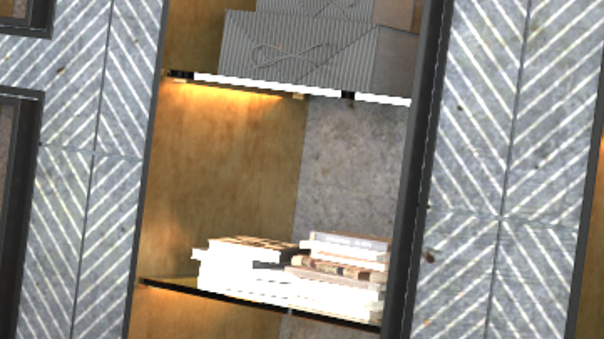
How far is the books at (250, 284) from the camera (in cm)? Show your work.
Opposite edges: (197, 279), (291, 288)
Real span ≈ 22.6 cm
Span in pixels = √((291 − 197)² + (288 − 279)²) = 94 px
Focal length ≈ 1480 px
Distance from the camera = focal length × real span ÷ span in pixels = 1480 × 22.6 ÷ 94 = 355.8 cm
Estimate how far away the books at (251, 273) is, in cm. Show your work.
Opposite edges: (199, 272), (292, 277)
Real span ≈ 22.4 cm
Span in pixels = √((292 − 199)² + (277 − 272)²) = 93 px
Distance from the camera = focal length × real span ÷ span in pixels = 1480 × 22.4 ÷ 93 = 356.5 cm
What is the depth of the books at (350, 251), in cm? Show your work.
Opposite edges: (301, 248), (390, 255)
Real span ≈ 20.2 cm
Span in pixels = √((390 − 301)² + (255 − 248)²) = 89 px
Distance from the camera = focal length × real span ÷ span in pixels = 1480 × 20.2 ÷ 89 = 335.9 cm
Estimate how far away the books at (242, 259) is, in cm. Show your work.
Opposite edges: (191, 258), (280, 259)
Real span ≈ 21.3 cm
Span in pixels = √((280 − 191)² + (259 − 258)²) = 89 px
Distance from the camera = focal length × real span ÷ span in pixels = 1480 × 21.3 ÷ 89 = 354.2 cm
